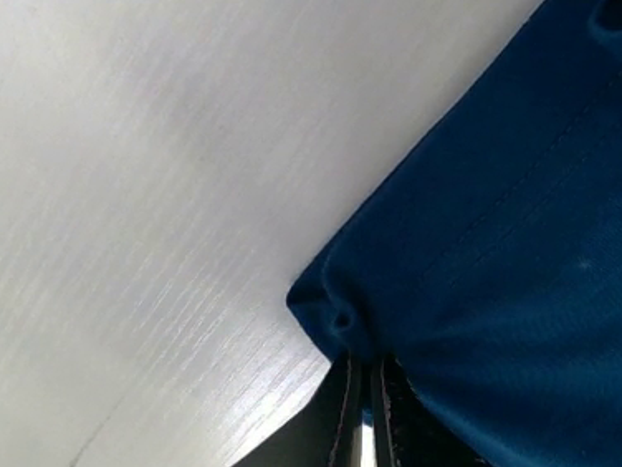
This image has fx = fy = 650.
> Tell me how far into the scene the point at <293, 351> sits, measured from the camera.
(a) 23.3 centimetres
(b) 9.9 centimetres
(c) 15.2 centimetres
c
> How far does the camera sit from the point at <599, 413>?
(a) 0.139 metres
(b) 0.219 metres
a
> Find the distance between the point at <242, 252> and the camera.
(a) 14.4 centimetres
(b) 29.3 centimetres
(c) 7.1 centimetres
a
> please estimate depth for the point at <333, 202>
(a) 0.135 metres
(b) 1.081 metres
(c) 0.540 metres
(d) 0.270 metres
a
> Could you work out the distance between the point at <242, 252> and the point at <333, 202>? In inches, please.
0.9 inches
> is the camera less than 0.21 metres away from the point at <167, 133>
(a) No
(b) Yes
b
